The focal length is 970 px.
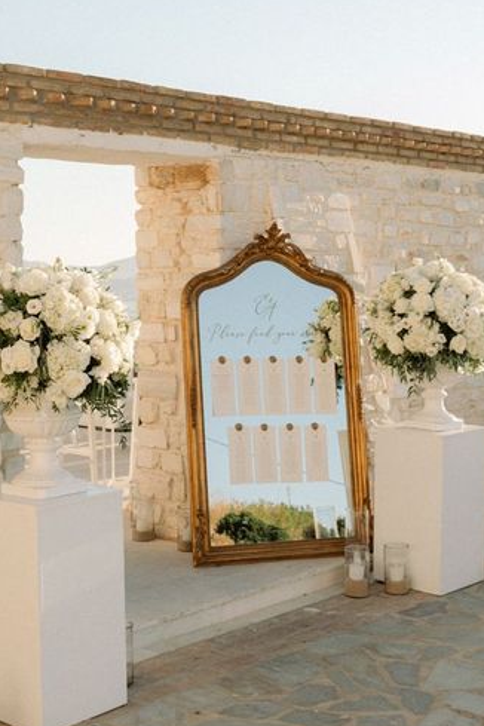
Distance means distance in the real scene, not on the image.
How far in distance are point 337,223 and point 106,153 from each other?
2.07 metres

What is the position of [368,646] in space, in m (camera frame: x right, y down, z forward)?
(0.68, 1.52, 5.26)

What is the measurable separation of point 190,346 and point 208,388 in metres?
0.31

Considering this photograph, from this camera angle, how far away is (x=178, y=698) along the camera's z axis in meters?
4.62

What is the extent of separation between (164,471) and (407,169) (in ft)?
10.3

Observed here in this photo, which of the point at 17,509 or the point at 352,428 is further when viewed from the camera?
the point at 352,428

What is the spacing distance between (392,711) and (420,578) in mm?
1868

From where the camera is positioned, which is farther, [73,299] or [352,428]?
[352,428]

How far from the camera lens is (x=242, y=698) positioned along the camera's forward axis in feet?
15.1

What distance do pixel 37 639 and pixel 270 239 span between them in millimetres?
3356

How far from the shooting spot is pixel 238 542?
21.2 ft

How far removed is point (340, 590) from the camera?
6.32 meters

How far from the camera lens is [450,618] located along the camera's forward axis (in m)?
5.73

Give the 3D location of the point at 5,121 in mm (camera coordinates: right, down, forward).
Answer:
(-1248, -1275, 5034)

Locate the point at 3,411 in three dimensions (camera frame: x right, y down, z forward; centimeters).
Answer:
(-107, 22, 436)

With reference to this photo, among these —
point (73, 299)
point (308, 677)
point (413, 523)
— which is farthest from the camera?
point (413, 523)

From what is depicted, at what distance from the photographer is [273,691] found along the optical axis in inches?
185

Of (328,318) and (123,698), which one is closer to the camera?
(123,698)

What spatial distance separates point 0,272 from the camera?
14.3 feet

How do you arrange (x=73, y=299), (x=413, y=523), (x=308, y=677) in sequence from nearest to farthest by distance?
(x=73, y=299) → (x=308, y=677) → (x=413, y=523)

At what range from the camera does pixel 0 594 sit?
14.2 ft

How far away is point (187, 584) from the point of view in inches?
235

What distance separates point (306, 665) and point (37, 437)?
1851mm
